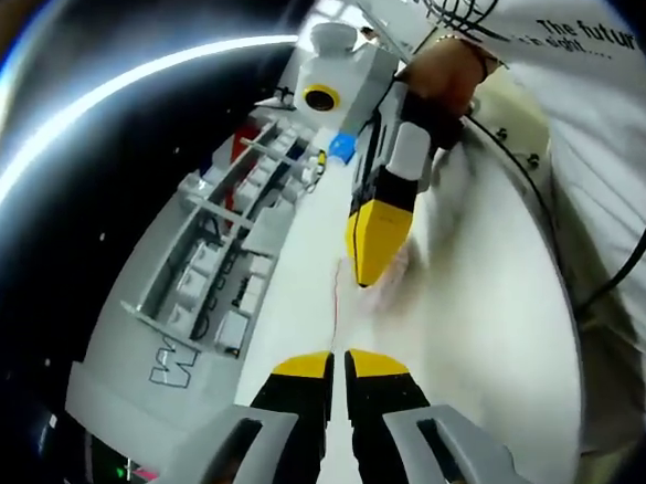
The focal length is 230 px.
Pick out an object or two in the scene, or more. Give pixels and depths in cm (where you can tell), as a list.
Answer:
- white printed shirt [597,116]
- white table [477,349]: 9.1 cm
- clear resealable bag [383,284]

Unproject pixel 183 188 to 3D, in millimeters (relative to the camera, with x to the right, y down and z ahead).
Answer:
(-2098, -809, 3012)

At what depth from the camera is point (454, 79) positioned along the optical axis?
0.418 feet

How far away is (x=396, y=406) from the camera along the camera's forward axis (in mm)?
59

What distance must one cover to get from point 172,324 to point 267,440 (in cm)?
280.8

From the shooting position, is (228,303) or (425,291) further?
(228,303)

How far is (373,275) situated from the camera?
5.06 inches

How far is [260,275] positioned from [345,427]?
3.080 meters

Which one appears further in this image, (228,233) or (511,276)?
(228,233)

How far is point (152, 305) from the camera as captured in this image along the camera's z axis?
2163mm

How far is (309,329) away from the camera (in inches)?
13.75

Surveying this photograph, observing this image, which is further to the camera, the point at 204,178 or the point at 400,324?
the point at 204,178

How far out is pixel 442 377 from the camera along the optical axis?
0.103 m

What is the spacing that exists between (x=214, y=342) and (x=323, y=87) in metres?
2.980

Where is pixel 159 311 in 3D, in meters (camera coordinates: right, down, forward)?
(-2.128, 0.862, 2.391)

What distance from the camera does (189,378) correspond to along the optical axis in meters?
2.270

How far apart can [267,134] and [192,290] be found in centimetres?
348.2

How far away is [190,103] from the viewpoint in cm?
275.8
